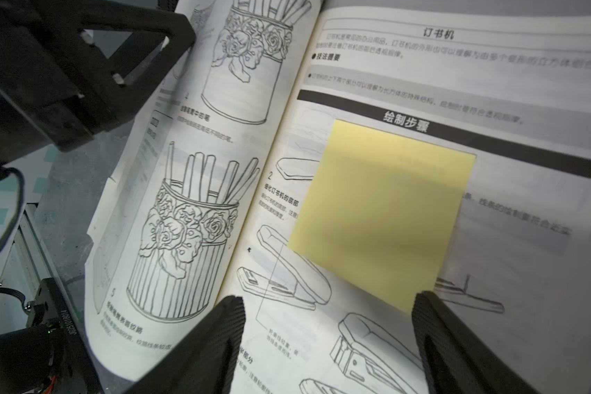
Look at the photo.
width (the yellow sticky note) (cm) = 8.2
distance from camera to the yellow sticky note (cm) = 12.9
